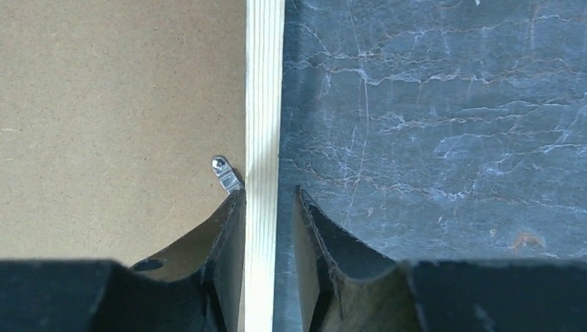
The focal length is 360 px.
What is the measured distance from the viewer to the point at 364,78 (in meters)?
0.167

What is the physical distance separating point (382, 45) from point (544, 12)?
73mm

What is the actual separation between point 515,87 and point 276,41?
118 millimetres

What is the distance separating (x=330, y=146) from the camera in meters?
0.178

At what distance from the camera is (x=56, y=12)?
13.7 cm

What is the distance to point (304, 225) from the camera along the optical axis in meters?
0.106

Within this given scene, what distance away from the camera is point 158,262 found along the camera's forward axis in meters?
0.074

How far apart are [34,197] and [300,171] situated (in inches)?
5.12

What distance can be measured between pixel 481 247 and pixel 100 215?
0.676 ft

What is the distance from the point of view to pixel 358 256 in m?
0.080

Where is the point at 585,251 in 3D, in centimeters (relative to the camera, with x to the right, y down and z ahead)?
(16.8, 4.9, 21.7)

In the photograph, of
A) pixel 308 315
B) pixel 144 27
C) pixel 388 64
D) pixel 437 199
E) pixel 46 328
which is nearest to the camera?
pixel 46 328

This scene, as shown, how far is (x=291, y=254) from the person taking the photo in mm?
200

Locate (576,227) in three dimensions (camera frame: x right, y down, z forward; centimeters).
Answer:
(15.8, 3.5, 21.0)

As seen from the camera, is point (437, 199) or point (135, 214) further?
point (437, 199)

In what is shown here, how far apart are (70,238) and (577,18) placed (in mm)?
262

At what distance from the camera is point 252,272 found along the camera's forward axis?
17.9 cm

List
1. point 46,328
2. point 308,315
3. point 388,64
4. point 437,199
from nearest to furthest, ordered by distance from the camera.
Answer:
point 46,328 → point 308,315 → point 388,64 → point 437,199

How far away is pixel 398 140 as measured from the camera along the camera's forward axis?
181mm

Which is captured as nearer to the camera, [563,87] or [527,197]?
[563,87]

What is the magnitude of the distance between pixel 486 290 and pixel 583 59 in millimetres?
193

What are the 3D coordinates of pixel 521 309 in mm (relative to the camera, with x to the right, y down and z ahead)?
(20, 12, 33)
